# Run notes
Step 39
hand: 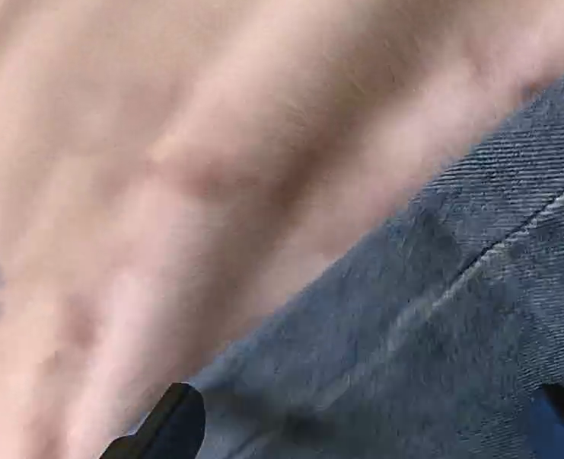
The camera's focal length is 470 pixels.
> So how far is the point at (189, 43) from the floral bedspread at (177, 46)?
4 mm
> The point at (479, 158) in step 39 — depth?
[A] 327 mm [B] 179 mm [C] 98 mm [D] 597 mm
C
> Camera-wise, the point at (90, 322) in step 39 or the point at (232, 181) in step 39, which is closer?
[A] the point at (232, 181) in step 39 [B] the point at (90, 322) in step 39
A
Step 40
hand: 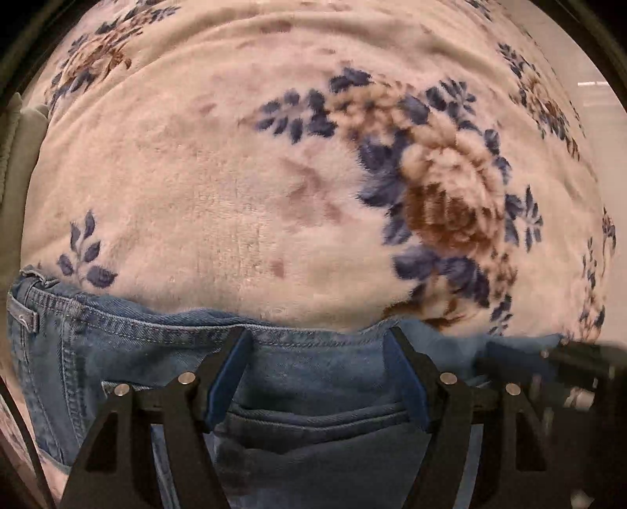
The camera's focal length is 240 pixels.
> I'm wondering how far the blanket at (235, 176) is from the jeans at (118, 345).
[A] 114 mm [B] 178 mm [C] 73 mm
A
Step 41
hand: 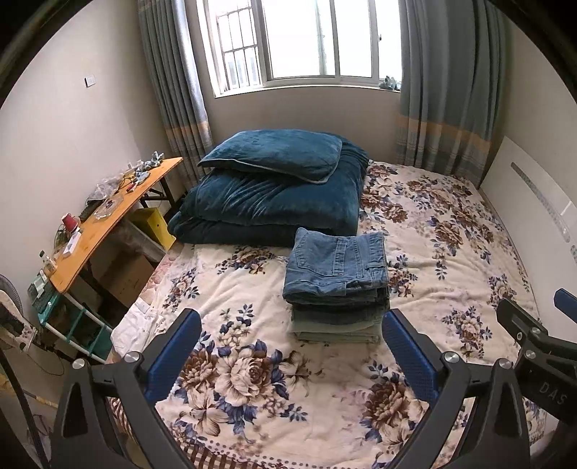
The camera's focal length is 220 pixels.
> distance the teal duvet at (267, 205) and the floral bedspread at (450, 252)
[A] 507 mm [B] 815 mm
B
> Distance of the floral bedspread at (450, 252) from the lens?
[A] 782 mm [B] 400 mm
A
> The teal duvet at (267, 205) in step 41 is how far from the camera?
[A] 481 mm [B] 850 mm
B
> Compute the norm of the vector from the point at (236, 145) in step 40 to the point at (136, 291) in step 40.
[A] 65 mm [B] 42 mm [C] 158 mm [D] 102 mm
D
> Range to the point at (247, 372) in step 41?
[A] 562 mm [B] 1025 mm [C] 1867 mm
A
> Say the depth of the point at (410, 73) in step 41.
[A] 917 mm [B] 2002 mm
A
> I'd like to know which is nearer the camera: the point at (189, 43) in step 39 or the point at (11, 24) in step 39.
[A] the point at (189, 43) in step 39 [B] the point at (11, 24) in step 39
A
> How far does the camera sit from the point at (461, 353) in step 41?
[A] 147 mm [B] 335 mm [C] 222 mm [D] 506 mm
D
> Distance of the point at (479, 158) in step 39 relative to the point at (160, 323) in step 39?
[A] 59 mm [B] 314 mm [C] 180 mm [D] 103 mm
D
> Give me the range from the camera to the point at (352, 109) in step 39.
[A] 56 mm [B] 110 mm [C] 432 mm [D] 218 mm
B
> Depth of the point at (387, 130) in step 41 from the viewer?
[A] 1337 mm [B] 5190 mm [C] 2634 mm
A
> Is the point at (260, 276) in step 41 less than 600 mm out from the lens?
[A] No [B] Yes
A
